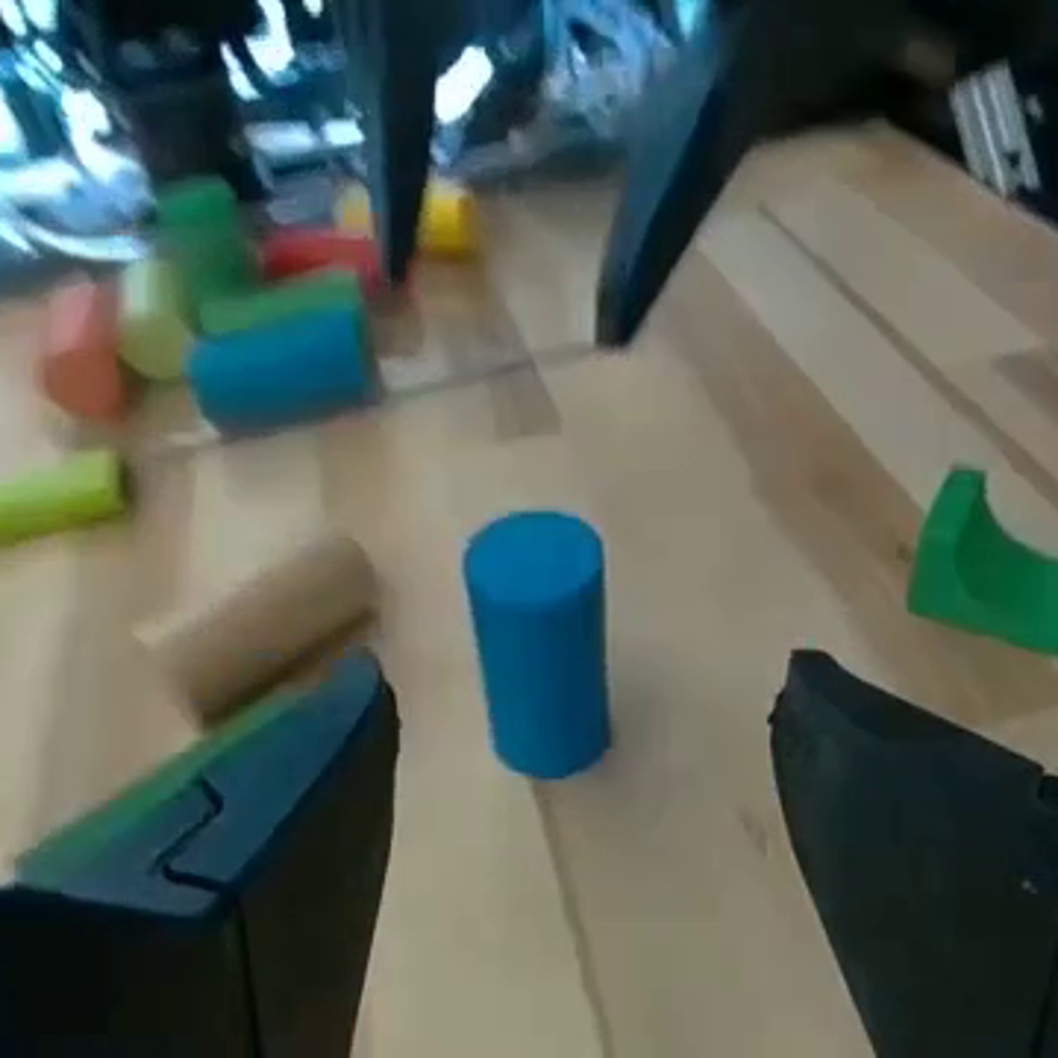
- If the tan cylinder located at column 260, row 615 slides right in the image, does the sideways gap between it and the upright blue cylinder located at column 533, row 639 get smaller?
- Yes.
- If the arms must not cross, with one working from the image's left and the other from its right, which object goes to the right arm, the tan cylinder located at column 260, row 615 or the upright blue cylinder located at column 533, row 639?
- The upright blue cylinder.
